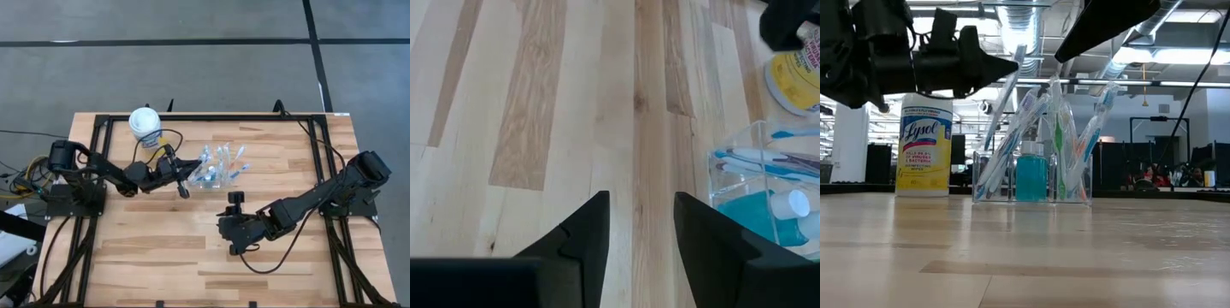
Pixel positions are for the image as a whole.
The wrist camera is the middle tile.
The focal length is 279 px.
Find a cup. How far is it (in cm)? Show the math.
Position in the image: (787, 193)
Edges: (787, 189), (791, 219)
Apparent size = √((791 - 787)² + (219 - 189)²) = 30 px
Physical size ≈ 2.3 cm
Depth = focal length · physical size / apparent size = 279 · 2.3 / 30 = 21.4 cm
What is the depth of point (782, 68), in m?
0.396
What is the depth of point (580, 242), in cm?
6.6
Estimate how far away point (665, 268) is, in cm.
26.4
